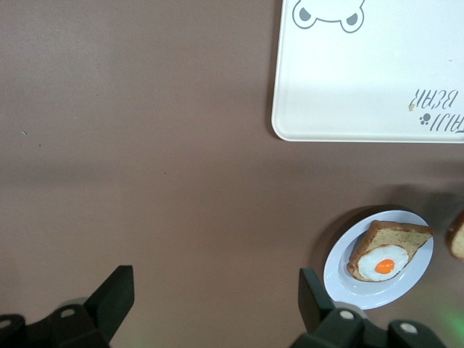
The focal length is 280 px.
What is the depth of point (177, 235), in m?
0.460
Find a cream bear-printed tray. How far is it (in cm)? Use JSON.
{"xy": [370, 70], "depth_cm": 41.6}
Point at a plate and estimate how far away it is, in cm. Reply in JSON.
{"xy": [344, 288], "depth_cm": 53.4}
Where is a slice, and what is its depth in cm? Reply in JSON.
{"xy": [408, 237], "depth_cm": 48.6}
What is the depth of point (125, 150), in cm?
39.8
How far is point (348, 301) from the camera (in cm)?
54.1
